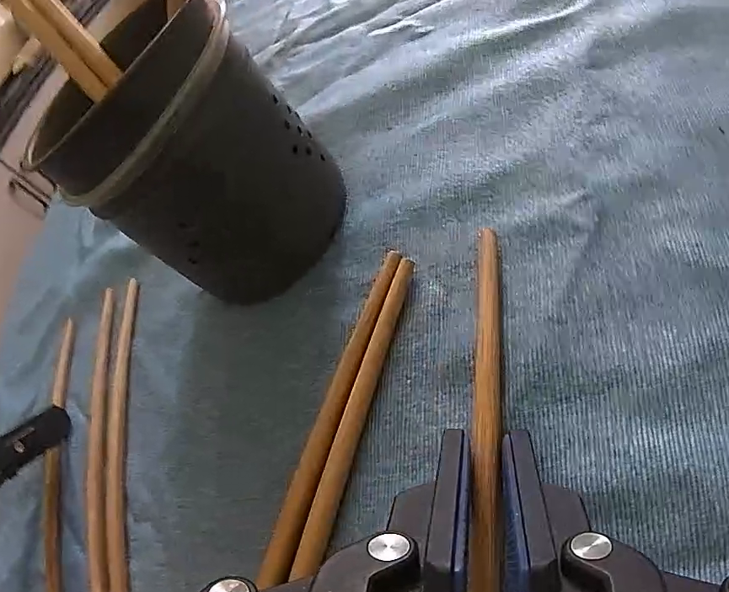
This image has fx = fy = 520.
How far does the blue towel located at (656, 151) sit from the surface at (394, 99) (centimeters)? about 11.6 centimeters
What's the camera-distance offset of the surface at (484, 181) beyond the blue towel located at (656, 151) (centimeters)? about 3.0 centimeters
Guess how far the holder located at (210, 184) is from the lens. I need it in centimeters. about 15.3 centimeters
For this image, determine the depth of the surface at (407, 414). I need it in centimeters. about 14.4 centimeters
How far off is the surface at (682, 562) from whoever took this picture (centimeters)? about 8.8 centimeters
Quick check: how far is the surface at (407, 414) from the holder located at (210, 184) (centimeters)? about 9.1 centimeters
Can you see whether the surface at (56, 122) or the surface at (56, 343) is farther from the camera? the surface at (56, 343)
